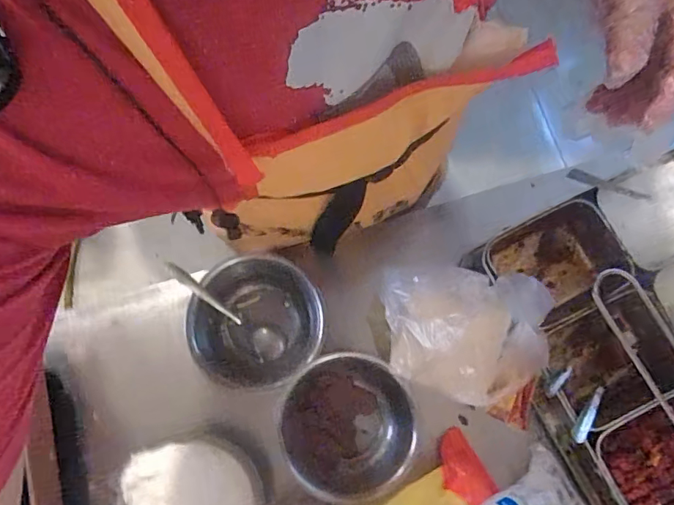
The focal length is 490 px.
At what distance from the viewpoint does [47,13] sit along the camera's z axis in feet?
0.547

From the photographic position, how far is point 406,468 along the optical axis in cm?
49.2

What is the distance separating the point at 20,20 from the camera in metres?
0.162

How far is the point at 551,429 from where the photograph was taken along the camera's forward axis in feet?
1.780

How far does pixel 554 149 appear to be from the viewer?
1.859 ft

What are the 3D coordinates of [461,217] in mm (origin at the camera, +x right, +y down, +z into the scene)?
(172, -49, 681)

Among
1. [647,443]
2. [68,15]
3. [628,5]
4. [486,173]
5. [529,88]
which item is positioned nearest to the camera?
[68,15]

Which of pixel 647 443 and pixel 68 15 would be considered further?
pixel 647 443

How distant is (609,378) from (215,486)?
43.4 centimetres

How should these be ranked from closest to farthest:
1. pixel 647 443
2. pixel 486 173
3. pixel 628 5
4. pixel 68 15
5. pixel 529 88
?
pixel 68 15, pixel 628 5, pixel 647 443, pixel 529 88, pixel 486 173

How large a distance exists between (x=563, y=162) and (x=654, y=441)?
31.0cm

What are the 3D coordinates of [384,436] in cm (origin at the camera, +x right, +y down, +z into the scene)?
(5.0, 19.4, 52.0)

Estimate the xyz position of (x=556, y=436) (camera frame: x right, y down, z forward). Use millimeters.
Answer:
(241, 202, 542)

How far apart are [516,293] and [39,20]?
352 millimetres

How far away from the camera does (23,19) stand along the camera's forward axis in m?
0.163

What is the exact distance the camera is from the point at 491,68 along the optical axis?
299 millimetres

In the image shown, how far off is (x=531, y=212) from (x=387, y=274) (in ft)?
0.764

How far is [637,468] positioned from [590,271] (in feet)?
0.686

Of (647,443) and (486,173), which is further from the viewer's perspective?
(486,173)

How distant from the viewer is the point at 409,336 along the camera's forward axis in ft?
1.541

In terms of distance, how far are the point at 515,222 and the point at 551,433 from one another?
0.818ft

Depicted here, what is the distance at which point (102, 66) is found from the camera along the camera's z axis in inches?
7.28

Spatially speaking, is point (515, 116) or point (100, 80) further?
point (515, 116)
